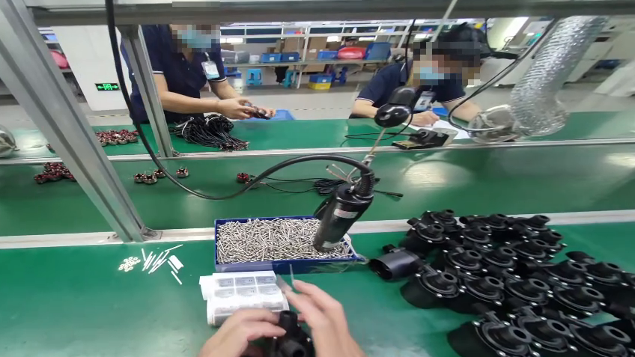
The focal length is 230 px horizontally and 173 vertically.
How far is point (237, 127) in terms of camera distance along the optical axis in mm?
1178

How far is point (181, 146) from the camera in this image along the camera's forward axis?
80.7cm

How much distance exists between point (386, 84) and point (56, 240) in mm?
1598

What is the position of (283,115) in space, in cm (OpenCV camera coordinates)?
(-23.7, -59.2, 171.5)

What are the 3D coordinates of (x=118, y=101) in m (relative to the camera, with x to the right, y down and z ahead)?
(-2.733, -1.501, 2.702)

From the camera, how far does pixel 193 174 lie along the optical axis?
2.139 feet

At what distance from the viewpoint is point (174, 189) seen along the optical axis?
1.950 ft

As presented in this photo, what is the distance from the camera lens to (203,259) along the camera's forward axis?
38.4 cm

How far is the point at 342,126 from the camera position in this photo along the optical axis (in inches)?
52.09

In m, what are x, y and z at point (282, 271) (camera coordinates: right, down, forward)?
(-0.053, 0.198, 0.376)

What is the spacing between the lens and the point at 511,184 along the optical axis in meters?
0.984

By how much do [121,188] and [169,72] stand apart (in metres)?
0.705

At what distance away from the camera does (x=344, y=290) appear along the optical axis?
41.6 centimetres

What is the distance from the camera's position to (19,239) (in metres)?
0.307

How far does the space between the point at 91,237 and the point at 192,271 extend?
0.252 metres

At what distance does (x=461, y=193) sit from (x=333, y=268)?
694mm
